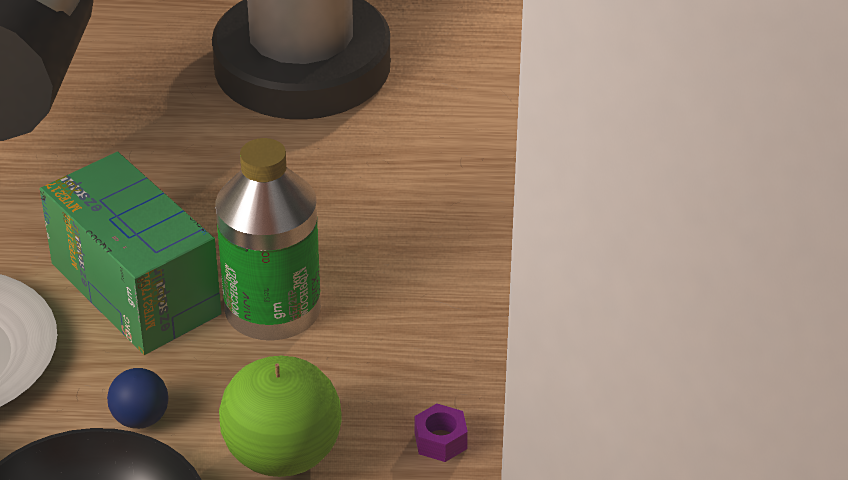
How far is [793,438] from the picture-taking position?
76.0 cm

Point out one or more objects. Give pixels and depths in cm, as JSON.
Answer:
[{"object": "bottle", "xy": [268, 245], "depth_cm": 130.9}, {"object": "ball", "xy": [137, 398], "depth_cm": 127.8}]

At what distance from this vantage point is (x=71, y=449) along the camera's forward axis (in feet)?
4.126

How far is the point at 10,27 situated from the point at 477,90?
40.6 centimetres

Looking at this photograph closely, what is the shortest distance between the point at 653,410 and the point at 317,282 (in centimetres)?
52.9

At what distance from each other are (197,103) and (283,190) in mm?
286

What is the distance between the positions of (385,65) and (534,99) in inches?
27.41

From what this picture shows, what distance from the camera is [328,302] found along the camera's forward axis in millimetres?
1396

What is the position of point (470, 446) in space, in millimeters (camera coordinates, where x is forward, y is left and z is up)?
(1294, -30, -135)

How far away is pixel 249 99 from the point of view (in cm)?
154.8

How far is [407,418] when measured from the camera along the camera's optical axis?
4.307 ft

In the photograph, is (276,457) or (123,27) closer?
(276,457)

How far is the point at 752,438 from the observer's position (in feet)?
2.595

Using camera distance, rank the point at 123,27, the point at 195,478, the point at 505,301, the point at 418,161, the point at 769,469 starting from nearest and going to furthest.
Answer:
1. the point at 769,469
2. the point at 195,478
3. the point at 505,301
4. the point at 418,161
5. the point at 123,27

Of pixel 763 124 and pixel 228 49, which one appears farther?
pixel 228 49

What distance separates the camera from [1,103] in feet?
4.507

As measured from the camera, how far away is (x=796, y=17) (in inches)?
26.36

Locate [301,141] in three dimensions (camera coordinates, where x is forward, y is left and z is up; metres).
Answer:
(1.531, 0.095, 0.076)
